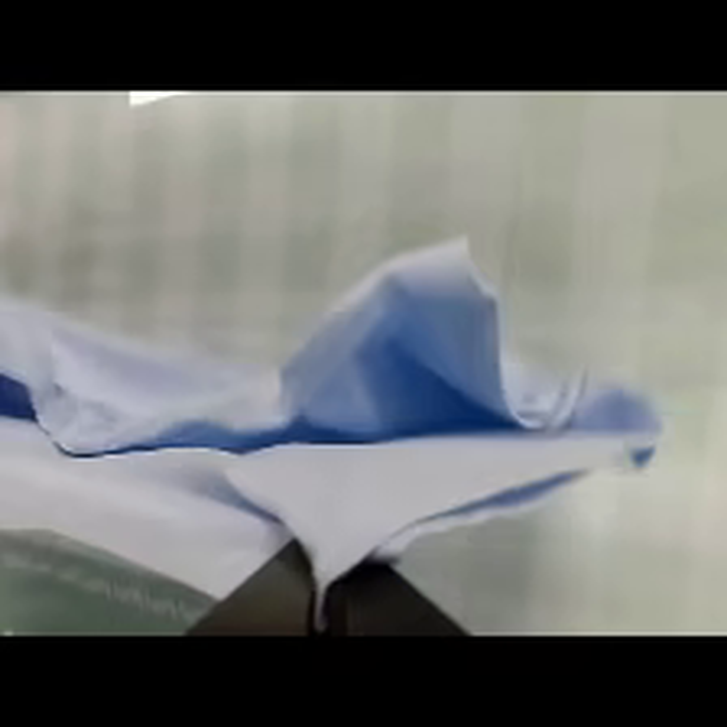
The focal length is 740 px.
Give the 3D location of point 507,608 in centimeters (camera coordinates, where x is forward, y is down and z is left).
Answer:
(41.1, 11.3, -10.6)

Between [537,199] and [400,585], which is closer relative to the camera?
[400,585]

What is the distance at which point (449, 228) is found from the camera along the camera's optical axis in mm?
426

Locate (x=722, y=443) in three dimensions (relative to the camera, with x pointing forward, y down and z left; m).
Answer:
(0.354, 0.019, -0.192)

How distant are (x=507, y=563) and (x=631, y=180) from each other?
0.693 ft

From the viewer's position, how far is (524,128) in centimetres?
40.4

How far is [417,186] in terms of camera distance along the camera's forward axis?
1.431 feet

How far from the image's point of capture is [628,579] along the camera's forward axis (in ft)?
1.24

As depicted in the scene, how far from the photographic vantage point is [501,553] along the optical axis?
413mm

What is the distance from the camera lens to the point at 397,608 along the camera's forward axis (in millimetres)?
142

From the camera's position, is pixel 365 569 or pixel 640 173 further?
pixel 640 173

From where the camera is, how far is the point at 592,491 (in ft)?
1.27

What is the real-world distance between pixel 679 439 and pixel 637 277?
0.08 m

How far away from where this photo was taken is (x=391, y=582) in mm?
156

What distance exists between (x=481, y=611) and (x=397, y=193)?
9.74 inches

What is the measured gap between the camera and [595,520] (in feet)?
1.27

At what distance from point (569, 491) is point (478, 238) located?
0.484 feet

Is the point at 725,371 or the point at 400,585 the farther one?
the point at 725,371

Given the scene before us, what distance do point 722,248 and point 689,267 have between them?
0.02 metres

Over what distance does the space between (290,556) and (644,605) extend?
27.2 centimetres

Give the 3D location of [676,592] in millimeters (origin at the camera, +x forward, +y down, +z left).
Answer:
(365, 92, -177)
